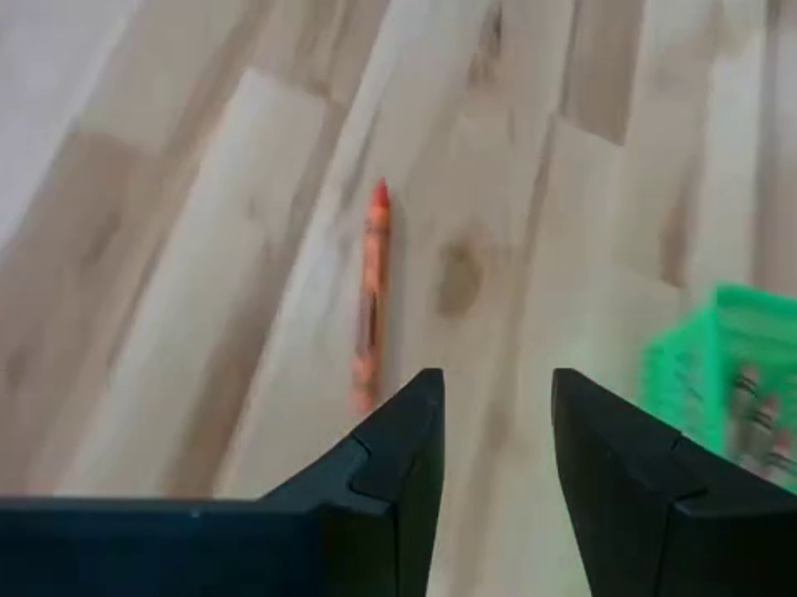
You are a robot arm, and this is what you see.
Prompt: What about the orange-red crayon near 376,237, within 16 cm of the jaw tips?
Response: Yes

